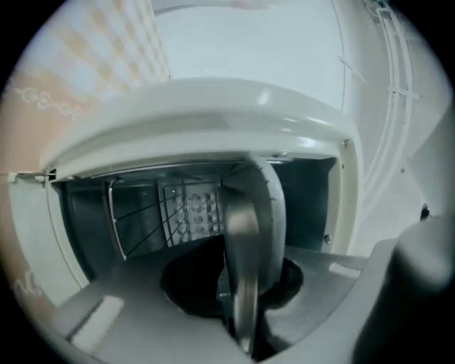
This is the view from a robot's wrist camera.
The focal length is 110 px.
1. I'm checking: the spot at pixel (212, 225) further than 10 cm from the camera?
yes
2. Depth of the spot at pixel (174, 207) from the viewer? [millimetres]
Roughly 260 mm from the viewpoint.
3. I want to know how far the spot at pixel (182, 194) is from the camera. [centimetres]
Estimated at 26.4 cm.
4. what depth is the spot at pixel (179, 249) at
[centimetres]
About 6.5 cm.
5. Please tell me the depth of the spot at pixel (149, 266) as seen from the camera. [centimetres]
Estimated at 4.2 cm.
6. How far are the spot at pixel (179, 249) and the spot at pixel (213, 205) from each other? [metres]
They're about 0.213 m apart.
